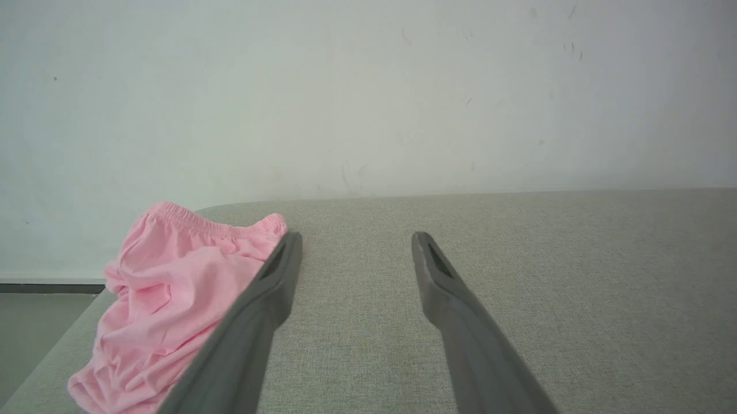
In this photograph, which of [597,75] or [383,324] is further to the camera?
[597,75]

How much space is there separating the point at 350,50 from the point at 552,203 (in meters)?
0.384

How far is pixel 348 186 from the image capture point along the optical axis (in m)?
0.602

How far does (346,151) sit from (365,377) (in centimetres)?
41.2

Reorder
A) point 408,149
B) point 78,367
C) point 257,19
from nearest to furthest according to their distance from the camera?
1. point 78,367
2. point 257,19
3. point 408,149

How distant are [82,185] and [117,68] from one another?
1.026 ft

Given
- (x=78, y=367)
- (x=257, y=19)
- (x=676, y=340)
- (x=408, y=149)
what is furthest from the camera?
(x=408, y=149)

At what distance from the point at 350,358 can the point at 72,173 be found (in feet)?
2.445

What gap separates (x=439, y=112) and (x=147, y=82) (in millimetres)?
517

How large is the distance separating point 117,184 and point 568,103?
3.026 feet

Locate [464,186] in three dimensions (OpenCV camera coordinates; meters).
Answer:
(0.205, -0.029, 0.593)

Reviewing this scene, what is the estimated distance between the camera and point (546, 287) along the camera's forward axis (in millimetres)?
267

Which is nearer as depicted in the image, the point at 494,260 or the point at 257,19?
the point at 494,260

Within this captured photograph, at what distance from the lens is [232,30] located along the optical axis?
17.18 inches

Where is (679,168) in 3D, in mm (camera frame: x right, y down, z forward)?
(655, -66, 557)

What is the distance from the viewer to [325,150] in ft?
1.823

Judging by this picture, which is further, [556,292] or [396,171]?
[396,171]

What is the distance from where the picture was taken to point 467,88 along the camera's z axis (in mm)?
480

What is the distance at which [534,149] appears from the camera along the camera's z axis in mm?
542

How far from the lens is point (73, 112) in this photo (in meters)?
0.509

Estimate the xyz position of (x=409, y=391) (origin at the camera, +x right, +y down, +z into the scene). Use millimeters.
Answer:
(31, 142, 206)

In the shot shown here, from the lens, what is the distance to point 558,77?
18.40 inches

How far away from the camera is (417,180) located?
0.588 meters
